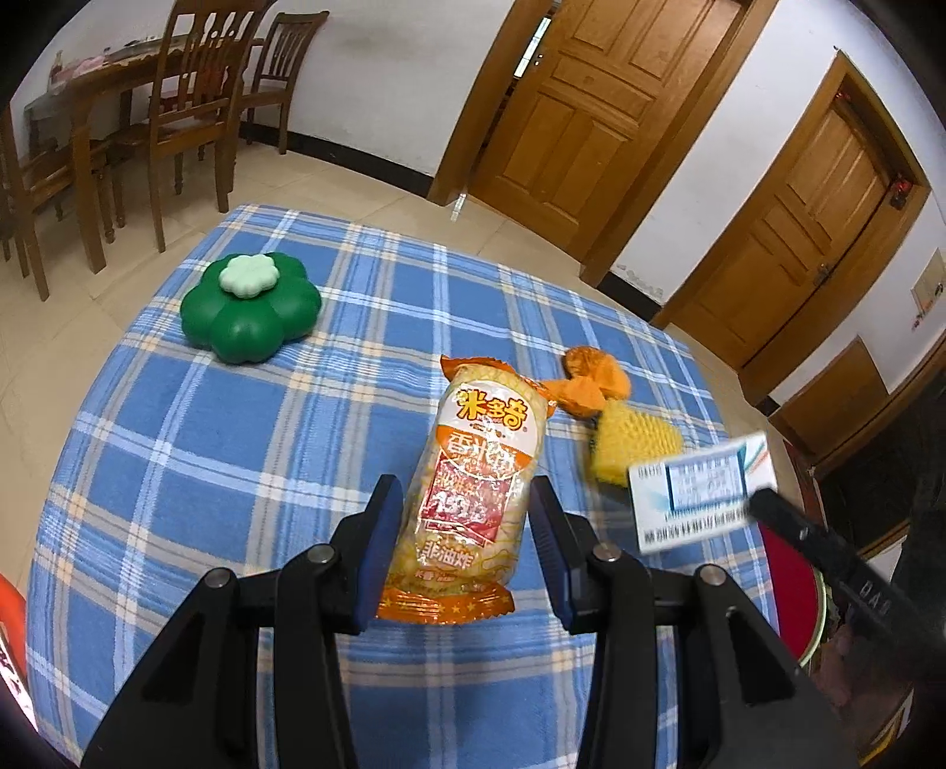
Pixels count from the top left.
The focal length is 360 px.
The true width of the orange rice-cracker packet is 3.9 cm.
The orange rice-cracker packet appears at a camera distance of 10.3 cm.
Measured point to point, the green clover-shaped box seen at (241, 329) and the white box seen at (684, 497) are 26.1 cm apart.
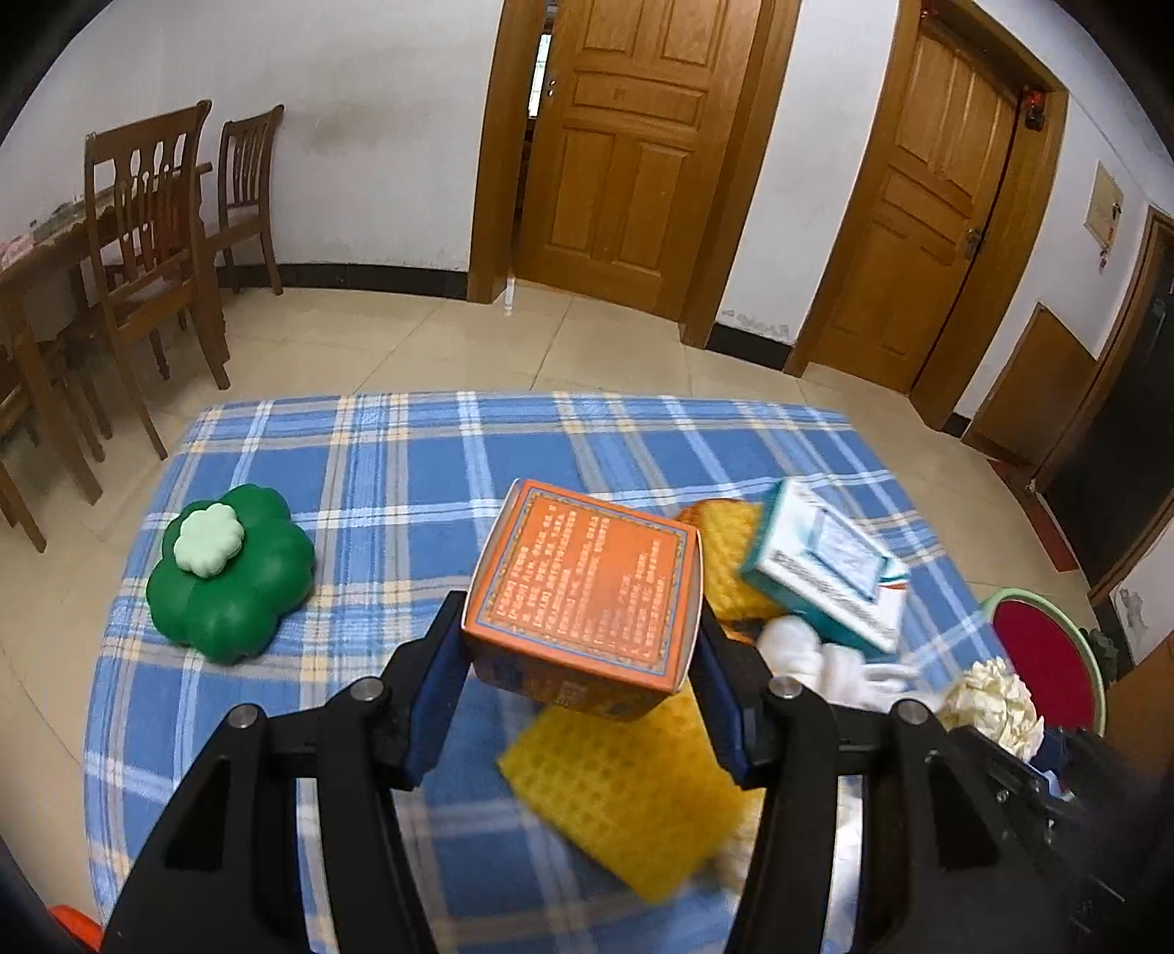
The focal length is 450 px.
The true width of the orange box is 5.1 cm.
The plaid cloth appears at a camera distance of 24.0 cm.
Measured point to point, the green flower-shaped container seen at (226, 614) and the plaid cloth seen at (397, 485) are 12.2 cm apart.
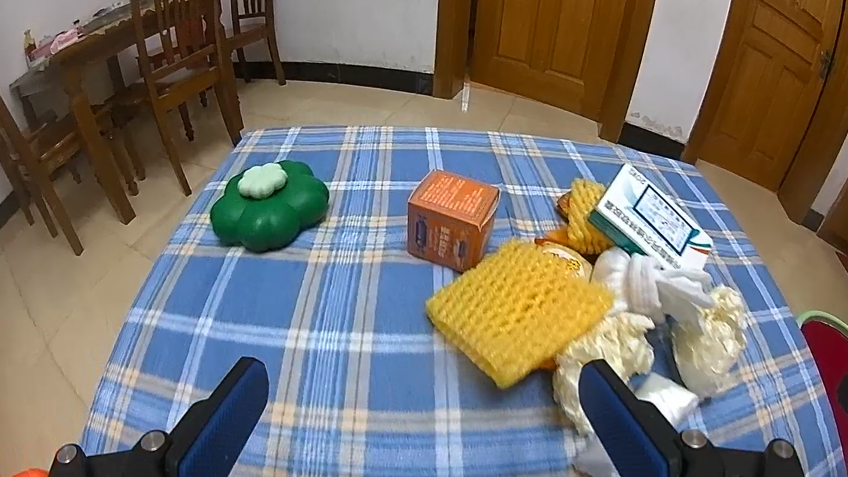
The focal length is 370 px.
The orange box appears at a camera distance of 21.9 cm.
Measured point to point, the orange box seen at (451, 211) and the green clover-shaped container seen at (258, 224) are 13.4 cm apart.
